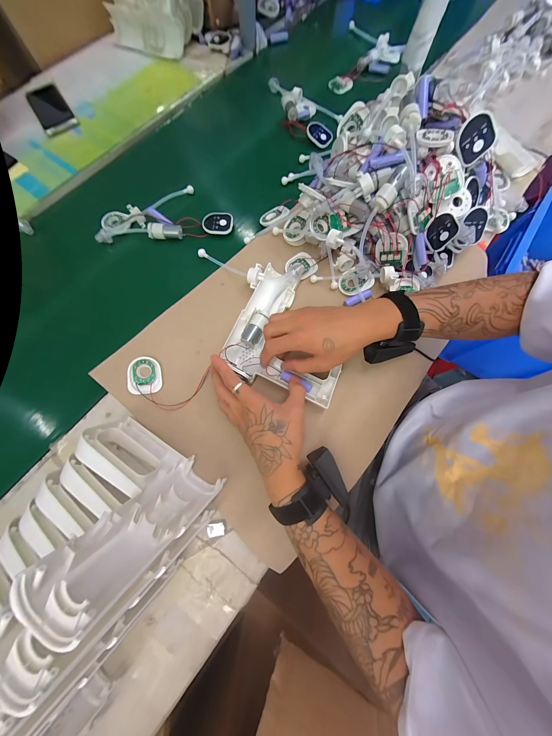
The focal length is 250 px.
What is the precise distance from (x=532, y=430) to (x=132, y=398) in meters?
0.483

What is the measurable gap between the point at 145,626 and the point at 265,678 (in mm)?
305

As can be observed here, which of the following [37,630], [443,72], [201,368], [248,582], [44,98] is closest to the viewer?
[37,630]

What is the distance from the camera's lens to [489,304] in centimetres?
31.1

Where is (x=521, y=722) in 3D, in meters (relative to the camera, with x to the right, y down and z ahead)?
(0.155, 0.224, 0.159)

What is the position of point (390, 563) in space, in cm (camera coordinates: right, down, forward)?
(17.1, 29.2, 37.7)

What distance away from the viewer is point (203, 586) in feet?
1.066

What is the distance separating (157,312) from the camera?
636 millimetres

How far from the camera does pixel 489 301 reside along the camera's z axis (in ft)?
1.021

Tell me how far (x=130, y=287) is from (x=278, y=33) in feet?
2.712

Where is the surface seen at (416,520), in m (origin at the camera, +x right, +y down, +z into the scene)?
(0.183, 0.199, 0.329)

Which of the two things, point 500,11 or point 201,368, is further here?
point 500,11

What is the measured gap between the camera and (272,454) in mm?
300

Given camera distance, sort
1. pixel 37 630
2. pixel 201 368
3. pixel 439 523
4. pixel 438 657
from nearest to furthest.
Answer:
1. pixel 37 630
2. pixel 438 657
3. pixel 439 523
4. pixel 201 368

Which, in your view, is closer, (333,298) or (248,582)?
(248,582)

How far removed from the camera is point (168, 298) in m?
0.624

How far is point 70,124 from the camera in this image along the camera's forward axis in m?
0.577

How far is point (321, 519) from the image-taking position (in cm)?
28.3

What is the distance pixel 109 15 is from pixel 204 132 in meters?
0.323

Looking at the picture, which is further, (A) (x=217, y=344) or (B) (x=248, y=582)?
(A) (x=217, y=344)

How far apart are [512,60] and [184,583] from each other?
1253mm

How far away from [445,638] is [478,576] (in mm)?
64

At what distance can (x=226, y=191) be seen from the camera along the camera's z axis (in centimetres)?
94.6
